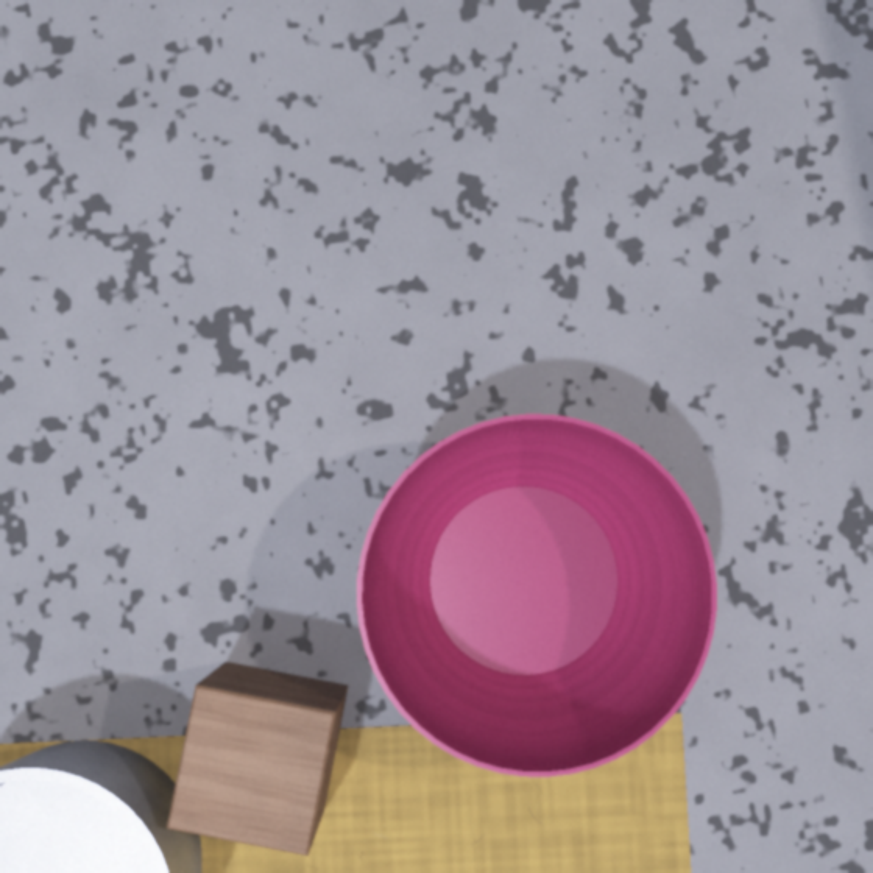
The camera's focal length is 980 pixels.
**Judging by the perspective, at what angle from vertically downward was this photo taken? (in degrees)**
3°

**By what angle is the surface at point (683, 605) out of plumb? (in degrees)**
20°

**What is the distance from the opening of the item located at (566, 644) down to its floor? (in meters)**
0.051 m

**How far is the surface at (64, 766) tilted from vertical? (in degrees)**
2°

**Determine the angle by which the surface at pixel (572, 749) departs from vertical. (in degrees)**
15°

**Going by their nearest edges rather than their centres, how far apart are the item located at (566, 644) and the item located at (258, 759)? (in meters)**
0.019 m

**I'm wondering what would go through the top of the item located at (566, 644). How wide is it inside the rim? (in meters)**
0.118 m

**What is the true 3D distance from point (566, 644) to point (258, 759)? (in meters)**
0.124 m

